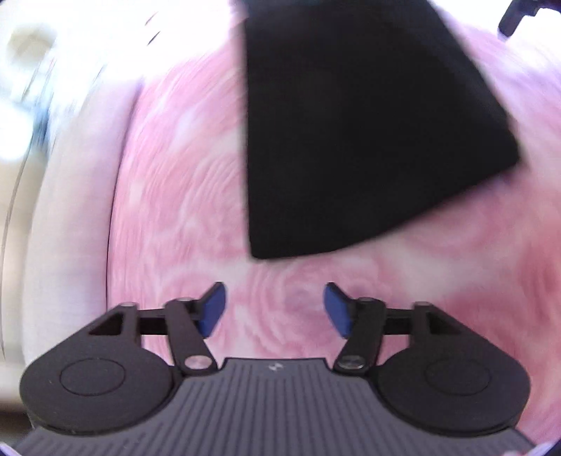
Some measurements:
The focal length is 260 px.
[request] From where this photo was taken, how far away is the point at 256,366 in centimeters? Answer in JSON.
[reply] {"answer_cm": 6.1}
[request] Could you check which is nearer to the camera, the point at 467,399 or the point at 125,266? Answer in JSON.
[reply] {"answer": "point at 467,399"}
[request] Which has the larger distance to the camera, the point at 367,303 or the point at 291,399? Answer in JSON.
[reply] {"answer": "point at 367,303"}
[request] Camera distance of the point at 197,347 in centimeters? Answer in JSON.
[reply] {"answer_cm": 6.9}
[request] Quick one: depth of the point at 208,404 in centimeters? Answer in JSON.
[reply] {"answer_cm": 4.6}
